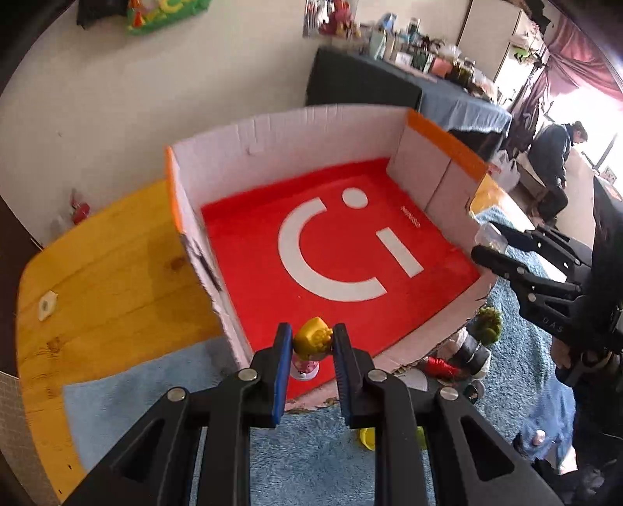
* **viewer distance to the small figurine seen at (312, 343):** 11 cm
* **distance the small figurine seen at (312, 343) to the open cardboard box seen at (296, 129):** 20 cm
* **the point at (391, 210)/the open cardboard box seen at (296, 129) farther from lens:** The point at (391, 210)
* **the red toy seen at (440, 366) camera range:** 19 cm
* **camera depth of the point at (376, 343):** 20 cm
